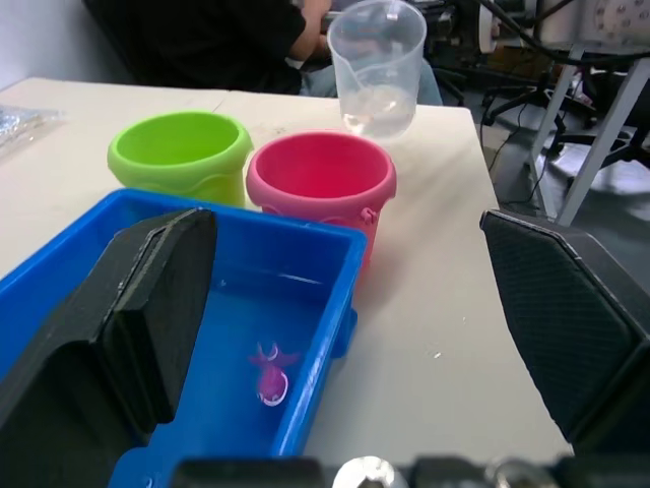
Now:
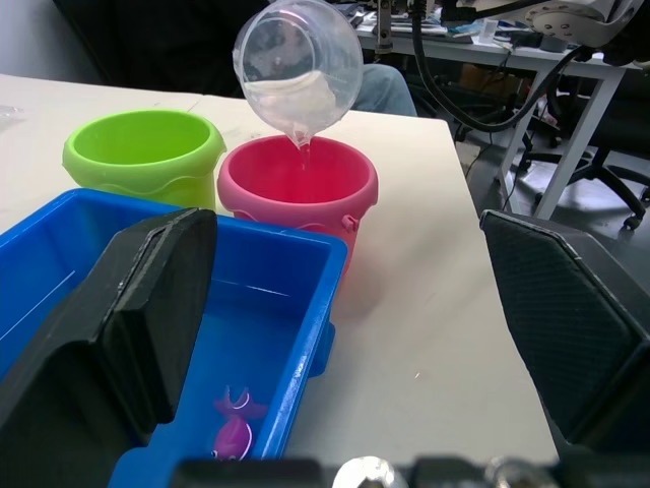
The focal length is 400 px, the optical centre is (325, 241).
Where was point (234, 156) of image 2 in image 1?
[260, 154]
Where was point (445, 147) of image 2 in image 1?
[468, 138]
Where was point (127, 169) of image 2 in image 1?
[165, 169]
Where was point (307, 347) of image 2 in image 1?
[329, 330]
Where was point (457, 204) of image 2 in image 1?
[478, 193]
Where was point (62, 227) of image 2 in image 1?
[110, 223]
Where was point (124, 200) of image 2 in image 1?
[163, 198]
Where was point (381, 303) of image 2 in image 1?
[401, 290]
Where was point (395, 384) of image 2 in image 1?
[414, 365]
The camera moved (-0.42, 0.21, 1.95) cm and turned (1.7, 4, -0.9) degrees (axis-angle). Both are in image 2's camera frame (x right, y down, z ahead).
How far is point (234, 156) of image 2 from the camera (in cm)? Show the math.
Match in image 1: (260, 154)
Lens distortion: small
Without the rotation = (260, 154) rotated by (-1.7, -4, 0.9) degrees = (233, 164)
Parallax in y = 164 - 156 = 8 px, too small to triangulate
Estimated depth ≈ 28.3 cm
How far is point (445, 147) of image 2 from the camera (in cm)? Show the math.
Match in image 1: (468, 138)
Lens distortion: small
Without the rotation = (468, 138) rotated by (-1.7, -4, 0.9) degrees = (438, 155)
Parallax in y = 155 - 147 = 8 px, too small to triangulate
Estimated depth ≈ 55.4 cm
